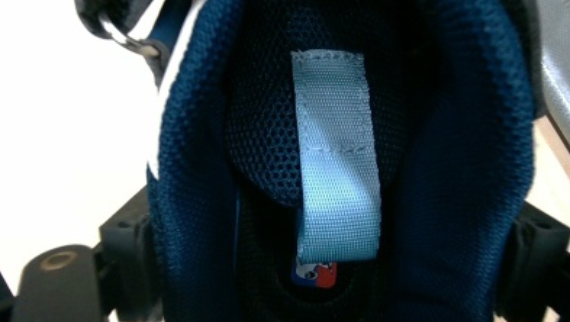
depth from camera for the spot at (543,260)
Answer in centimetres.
6.5
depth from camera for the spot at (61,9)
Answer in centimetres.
14.4
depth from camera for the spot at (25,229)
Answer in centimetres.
14.4
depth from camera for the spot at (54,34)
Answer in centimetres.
14.4
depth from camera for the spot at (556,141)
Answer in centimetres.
13.3
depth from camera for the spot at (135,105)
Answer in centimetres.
14.2
